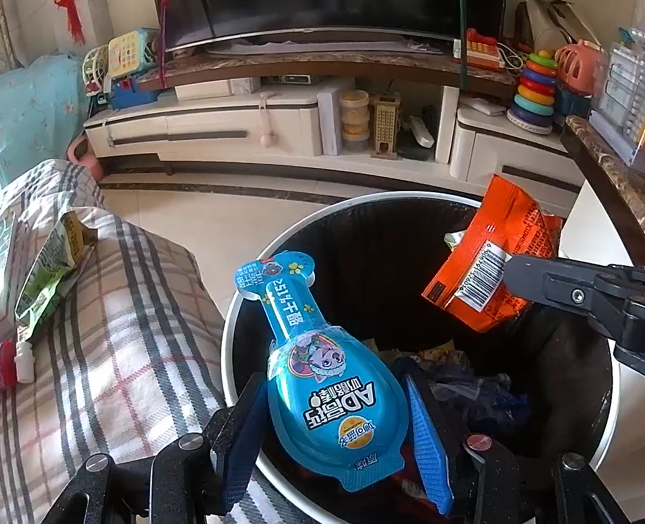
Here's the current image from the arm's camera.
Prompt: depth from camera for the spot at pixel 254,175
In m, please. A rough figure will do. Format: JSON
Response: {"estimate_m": 1.19}

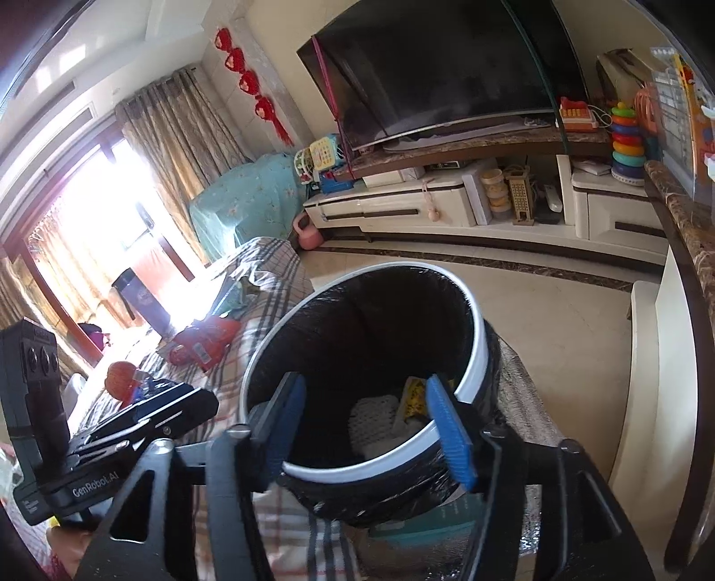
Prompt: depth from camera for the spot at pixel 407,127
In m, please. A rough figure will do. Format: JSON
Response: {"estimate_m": 1.07}

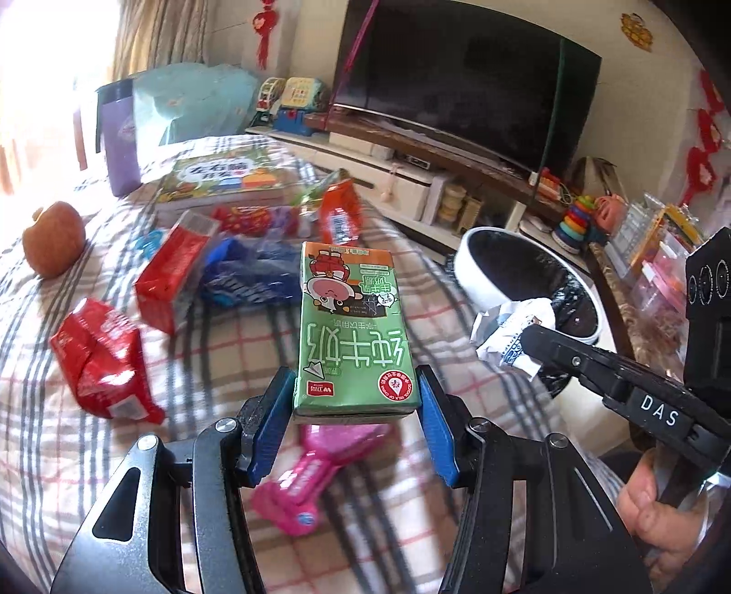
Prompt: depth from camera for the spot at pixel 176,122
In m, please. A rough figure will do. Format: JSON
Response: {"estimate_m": 1.07}

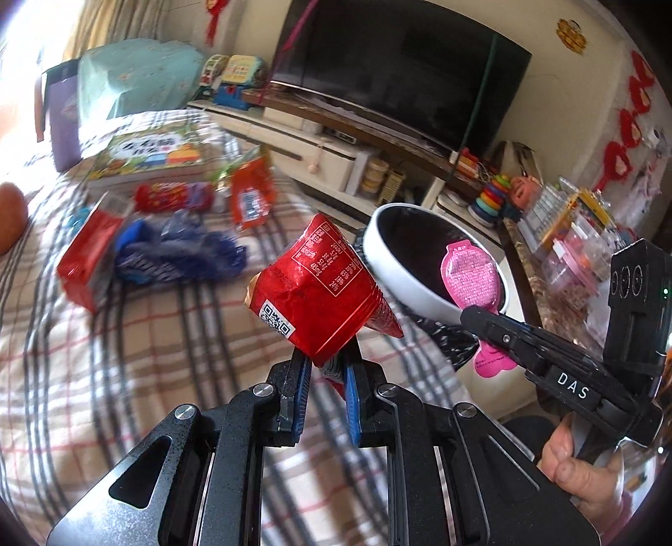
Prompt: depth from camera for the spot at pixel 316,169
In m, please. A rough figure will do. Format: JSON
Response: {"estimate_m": 1.16}

